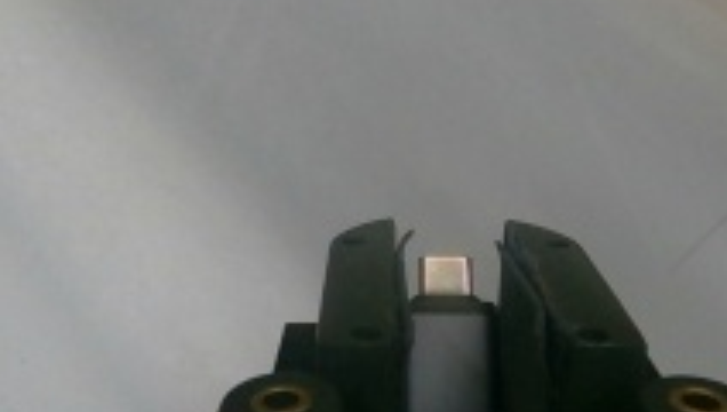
camera to the spot at (193,262) longer than camera to the small grey adapter at pixel (447,355)?
A. Yes
B. No
=> A
What depth would a depth sensor at the camera report for the spot at (77,36)?
A. 20.7 centimeters
B. 7.1 centimeters
C. 12.1 centimeters
D. 35.4 centimeters
=> A
Which one is less deep in the scene, the spot at (629,108) or the spot at (433,406)?
A. the spot at (629,108)
B. the spot at (433,406)
=> B
If you stretched a string from the small grey adapter at pixel (447,355) straight to the spot at (241,84), how long would it be?
A. 99.5 centimeters
B. 50.1 centimeters
C. 12.7 centimeters
D. 25.2 centimeters
=> C
